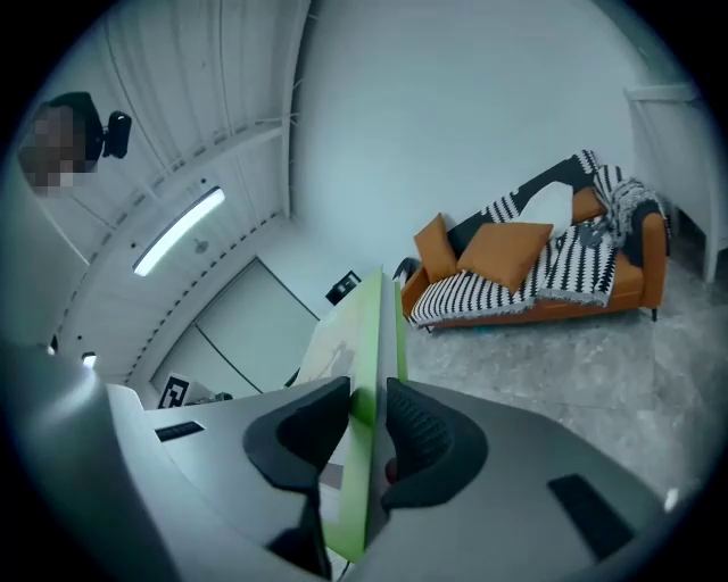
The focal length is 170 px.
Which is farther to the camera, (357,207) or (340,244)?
(340,244)

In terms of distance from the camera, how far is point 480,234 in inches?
42.44

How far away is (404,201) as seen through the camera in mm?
1637

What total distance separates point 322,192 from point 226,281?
101.98 inches

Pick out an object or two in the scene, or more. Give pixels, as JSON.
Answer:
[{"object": "orange sofa", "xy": [633, 285]}]

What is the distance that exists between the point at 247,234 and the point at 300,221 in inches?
46.41

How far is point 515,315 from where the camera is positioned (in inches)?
31.32

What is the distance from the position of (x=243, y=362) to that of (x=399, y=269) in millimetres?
3451

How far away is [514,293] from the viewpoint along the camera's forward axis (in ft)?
2.420

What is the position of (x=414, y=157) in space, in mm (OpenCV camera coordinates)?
(395, -1177, 1214)

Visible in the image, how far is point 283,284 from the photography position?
11.109 ft

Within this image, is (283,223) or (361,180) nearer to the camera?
(361,180)

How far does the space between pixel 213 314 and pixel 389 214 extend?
379.0 centimetres

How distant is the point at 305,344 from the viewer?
135.56 inches

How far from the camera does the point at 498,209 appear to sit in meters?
1.018

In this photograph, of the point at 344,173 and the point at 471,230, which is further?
the point at 344,173

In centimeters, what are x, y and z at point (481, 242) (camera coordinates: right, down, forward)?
(77.5, -35.7, 102.6)

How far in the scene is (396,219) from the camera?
6.176 feet
